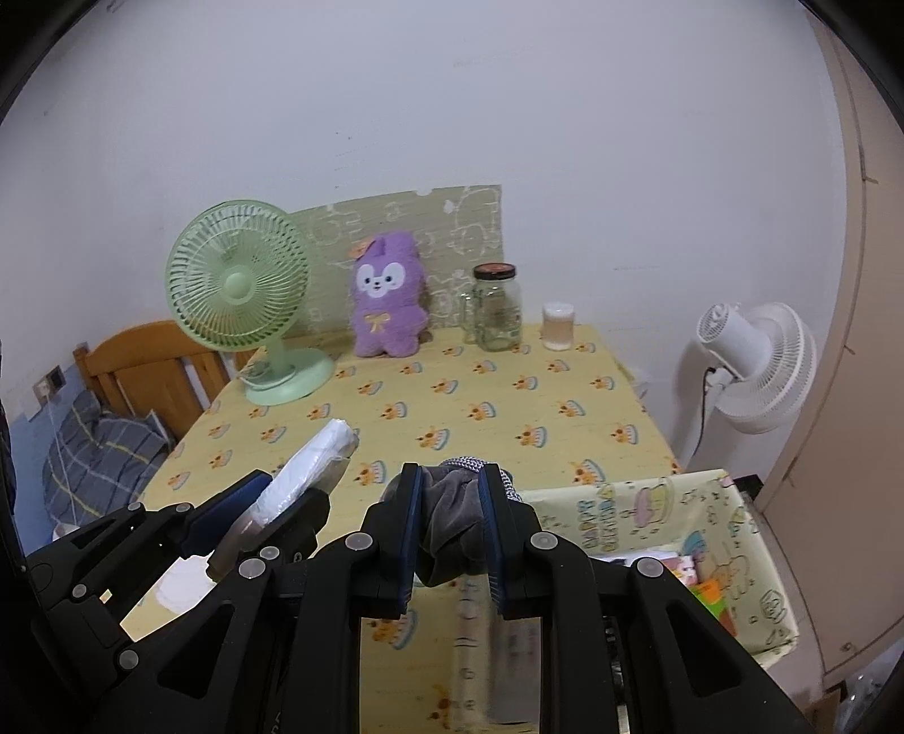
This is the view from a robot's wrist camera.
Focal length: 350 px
1. Test: the purple plush width greater than 5cm?
A. Yes
B. No
A.
2. Let me know the depth of the purple plush.
A. 212cm
B. 110cm
C. 57cm
C.
